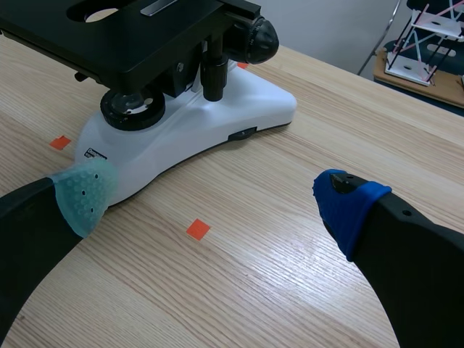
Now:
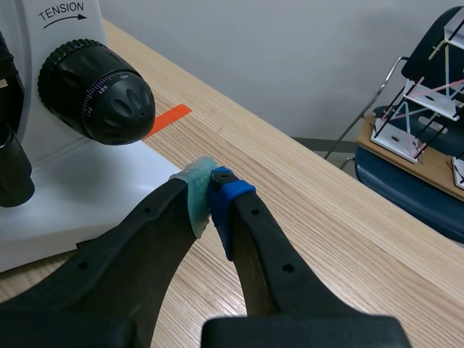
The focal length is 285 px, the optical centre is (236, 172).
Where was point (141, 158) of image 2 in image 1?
[253, 80]
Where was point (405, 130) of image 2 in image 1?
[416, 58]
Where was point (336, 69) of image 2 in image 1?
[343, 13]
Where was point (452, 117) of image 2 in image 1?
[458, 36]
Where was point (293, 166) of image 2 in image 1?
[339, 83]
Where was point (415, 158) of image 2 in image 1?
[428, 81]
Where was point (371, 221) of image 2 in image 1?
[402, 111]
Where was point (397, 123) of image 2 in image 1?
[407, 54]
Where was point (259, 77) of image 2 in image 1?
hidden
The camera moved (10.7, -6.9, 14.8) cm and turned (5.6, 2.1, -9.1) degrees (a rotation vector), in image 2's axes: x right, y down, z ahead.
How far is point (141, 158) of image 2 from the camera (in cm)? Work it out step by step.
Match in image 1: (253, 80)
Lens distortion: small
Corrected for the turn = (253, 80) rotated by (-5.6, -2.1, 9.1) degrees = (254, 113)
Parallax in x = 254 - 141 = 113 px
Pixels from centre = 254 - 236 = 18 px
Depth = (focal length * move right - pixels from centre * move ahead) / parallax = (285 * 10.7 - 18 * 14.8) / 113 = (3049.5 - 266.4) / 113 = 2783.1 / 113 = 24.6 cm
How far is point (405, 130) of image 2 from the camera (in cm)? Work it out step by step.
Match in image 1: (416, 58)
Lens distortion: small
Corrected for the turn = (416, 58) rotated by (-5.6, -2.1, 9.1) degrees = (410, 118)
Parallax in y = 118 - 130 = -12 px
Pixels from centre = 118 - 172 = -54 px
Depth = (focal length * move down - pixels from centre * move ahead) / parallax = (285 * (-6.9) - (-54) * 14.8) / (-12) = (-1966.5 - (-799.2)) / (-12) = -1167.3 / (-12) = 97.3 cm
